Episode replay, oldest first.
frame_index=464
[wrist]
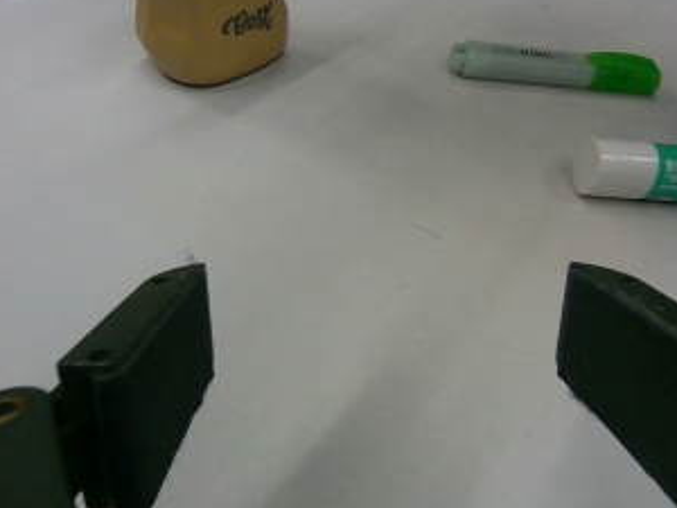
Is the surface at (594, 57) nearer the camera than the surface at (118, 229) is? no
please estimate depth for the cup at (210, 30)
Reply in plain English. The cup at (210, 30) lies at roughly 24.6 cm from the camera.
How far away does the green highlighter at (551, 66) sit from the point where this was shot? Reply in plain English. The green highlighter at (551, 66) sits 27.8 cm from the camera.
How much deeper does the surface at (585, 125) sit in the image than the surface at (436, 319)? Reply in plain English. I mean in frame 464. The offset in depth of the surface at (585, 125) relative to the surface at (436, 319) is 8.8 cm.
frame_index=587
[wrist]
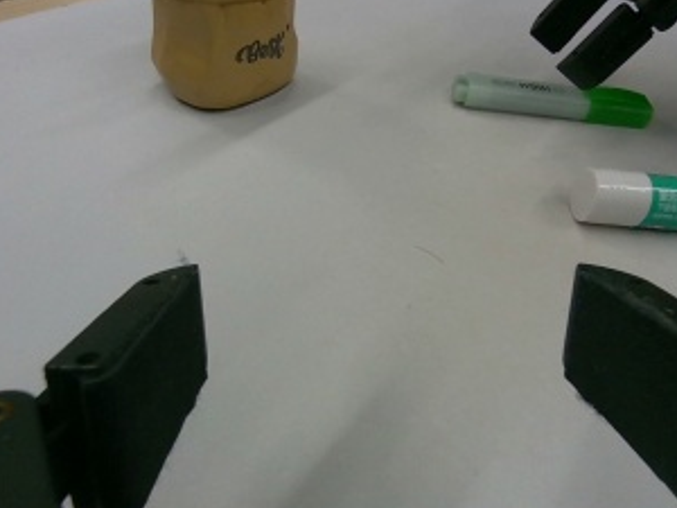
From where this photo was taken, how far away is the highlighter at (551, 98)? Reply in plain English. The highlighter at (551, 98) sits 29.1 cm from the camera.
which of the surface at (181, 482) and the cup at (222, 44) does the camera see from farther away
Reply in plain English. Ranking the surface at (181, 482) and the cup at (222, 44) by depth, the farther comes out as the cup at (222, 44).
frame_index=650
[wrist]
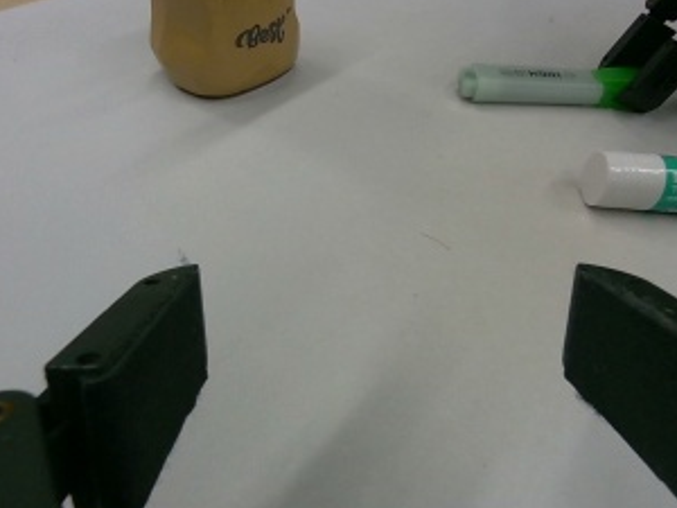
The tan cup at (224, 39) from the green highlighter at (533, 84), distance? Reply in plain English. The green highlighter at (533, 84) lies at a distance from the tan cup at (224, 39) of about 17.5 cm.
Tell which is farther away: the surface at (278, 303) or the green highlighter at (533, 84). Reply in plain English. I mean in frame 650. In terms of distance to the camera, between the surface at (278, 303) and the green highlighter at (533, 84) the larger belongs to the green highlighter at (533, 84).
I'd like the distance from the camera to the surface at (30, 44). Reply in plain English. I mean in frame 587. Seen from the camera, the surface at (30, 44) lies at a depth of 32.5 cm.
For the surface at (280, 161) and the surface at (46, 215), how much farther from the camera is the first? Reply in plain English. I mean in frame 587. Taking the surface at (46, 215) as the reference, the surface at (280, 161) is farther away by 3.9 cm.
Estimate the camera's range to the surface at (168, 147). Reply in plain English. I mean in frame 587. The depth of the surface at (168, 147) is 25.5 cm.
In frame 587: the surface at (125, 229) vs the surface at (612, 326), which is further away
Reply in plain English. Of the surface at (125, 229) and the surface at (612, 326), the one sitting further away is the surface at (125, 229).
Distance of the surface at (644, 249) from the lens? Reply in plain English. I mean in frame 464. The distance between the camera and the surface at (644, 249) comes out to 20.5 cm.
